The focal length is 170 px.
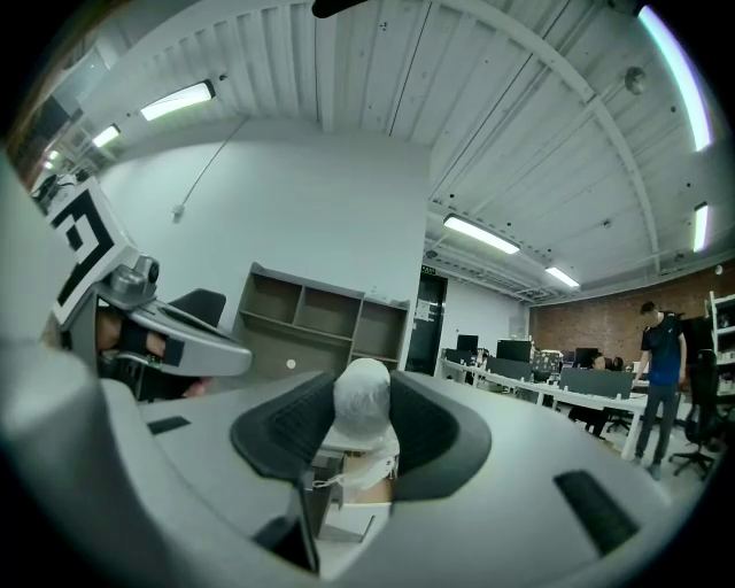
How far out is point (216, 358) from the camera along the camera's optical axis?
3.90 inches

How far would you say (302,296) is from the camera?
85.6cm

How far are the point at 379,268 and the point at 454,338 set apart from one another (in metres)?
3.450

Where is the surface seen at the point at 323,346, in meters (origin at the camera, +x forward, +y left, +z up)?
(0.928, 0.237, -0.314)

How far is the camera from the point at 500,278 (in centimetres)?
349.9

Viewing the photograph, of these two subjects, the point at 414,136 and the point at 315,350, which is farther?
the point at 414,136

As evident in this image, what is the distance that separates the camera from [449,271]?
3.634 meters

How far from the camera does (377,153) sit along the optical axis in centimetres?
124.3

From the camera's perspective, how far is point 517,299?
13.300 ft

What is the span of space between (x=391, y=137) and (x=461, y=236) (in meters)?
1.923

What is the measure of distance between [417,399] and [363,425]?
0.160 feet

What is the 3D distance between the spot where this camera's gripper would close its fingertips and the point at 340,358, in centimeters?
89.7

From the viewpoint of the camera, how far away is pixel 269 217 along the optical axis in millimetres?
1002

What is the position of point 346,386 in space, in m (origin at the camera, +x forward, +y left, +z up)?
(0.105, 0.013, -0.064)

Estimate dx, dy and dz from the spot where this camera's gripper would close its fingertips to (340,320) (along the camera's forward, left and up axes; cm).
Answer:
(85.5, 13.5, -12.1)

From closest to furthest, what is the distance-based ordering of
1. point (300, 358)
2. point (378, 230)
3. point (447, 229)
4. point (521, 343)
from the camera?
point (300, 358), point (378, 230), point (521, 343), point (447, 229)

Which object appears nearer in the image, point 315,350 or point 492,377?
point 315,350

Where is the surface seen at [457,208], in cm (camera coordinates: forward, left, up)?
(207.5, -126.0, 112.1)

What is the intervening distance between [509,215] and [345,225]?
2.298 metres

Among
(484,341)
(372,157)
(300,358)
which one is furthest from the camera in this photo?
(484,341)

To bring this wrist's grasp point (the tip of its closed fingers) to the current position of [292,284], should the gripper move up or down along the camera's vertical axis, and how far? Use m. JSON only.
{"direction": "up", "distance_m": 0.086}

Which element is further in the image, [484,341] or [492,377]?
[484,341]

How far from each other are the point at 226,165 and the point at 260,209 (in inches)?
27.06

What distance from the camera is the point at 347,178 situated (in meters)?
1.142

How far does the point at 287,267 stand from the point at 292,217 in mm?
339

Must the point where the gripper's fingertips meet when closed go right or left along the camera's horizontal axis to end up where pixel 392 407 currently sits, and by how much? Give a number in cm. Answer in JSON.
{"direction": "right", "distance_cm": 2.5}

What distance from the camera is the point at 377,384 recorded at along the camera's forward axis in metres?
0.104
